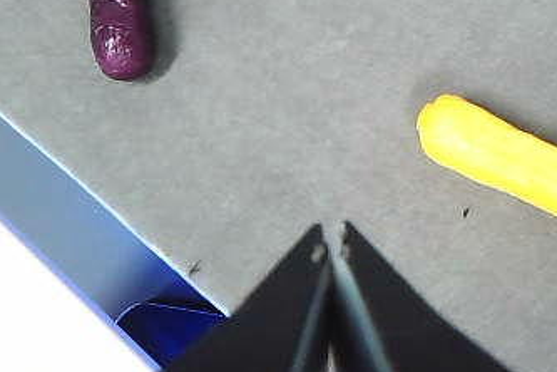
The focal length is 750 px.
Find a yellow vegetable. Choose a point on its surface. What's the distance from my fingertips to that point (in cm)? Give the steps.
Where the fingertips would meet: at (332, 242), depth ≈ 13.4 cm
Yellow vegetable: at (536, 165), depth ≈ 39.8 cm
Ahead = object depth − fingertip depth = 39.8 − 13.4 = 26.4 cm
Right of the fingertips ≈ 10.7 cm
Down from the fingertips ≈ 1.0 cm
Straight-line distance = √(ahead² + right² + down²) = √(26.4² + 10.7² + 1.0²) = 28.5 cm
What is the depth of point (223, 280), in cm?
43.6
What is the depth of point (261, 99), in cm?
47.2
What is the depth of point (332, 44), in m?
0.479
